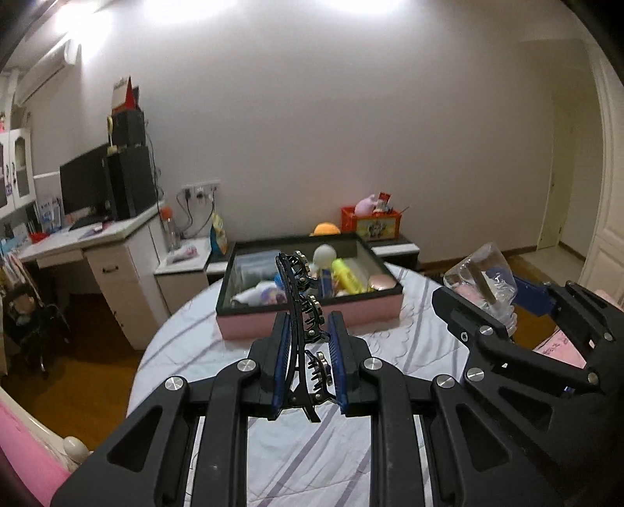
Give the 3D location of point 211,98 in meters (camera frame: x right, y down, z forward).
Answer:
(-0.538, -0.896, 1.070)

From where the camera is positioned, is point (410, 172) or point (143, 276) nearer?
point (143, 276)

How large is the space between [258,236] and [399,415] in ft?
4.861

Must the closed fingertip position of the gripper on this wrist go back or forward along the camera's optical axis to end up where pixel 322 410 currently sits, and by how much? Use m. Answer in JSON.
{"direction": "forward", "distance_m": 0.096}

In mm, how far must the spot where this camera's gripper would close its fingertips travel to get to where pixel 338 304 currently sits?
209

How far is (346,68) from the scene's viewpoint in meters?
1.095

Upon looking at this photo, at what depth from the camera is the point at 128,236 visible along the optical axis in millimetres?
865

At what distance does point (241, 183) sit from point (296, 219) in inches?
15.94

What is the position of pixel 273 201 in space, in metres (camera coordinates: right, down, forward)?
(-0.196, -0.329, 1.404)

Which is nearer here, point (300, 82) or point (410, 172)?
point (300, 82)

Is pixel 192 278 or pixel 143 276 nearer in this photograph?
pixel 143 276

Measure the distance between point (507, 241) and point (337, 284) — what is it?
2.558 metres

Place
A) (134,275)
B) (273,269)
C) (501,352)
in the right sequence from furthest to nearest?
(134,275)
(273,269)
(501,352)

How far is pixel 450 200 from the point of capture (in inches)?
62.19

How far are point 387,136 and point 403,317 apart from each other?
4.388 feet

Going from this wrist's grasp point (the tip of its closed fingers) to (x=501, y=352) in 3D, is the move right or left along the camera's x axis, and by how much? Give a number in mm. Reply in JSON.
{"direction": "right", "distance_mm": 79}

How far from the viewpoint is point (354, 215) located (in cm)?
134.6

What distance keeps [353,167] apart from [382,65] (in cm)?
74.1

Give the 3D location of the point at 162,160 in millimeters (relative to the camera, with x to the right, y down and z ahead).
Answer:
(-858, -580, 1171)

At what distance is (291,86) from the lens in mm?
1115

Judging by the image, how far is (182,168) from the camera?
122.1 cm

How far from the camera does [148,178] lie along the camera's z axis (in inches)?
42.95

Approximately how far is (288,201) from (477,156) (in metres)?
1.560

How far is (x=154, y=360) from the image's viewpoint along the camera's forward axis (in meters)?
0.279

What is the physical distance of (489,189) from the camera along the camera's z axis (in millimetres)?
1589

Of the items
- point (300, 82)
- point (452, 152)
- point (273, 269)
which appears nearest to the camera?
point (273, 269)

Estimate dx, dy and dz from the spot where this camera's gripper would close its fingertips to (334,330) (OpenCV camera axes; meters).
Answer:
(0.012, -0.003, -0.031)
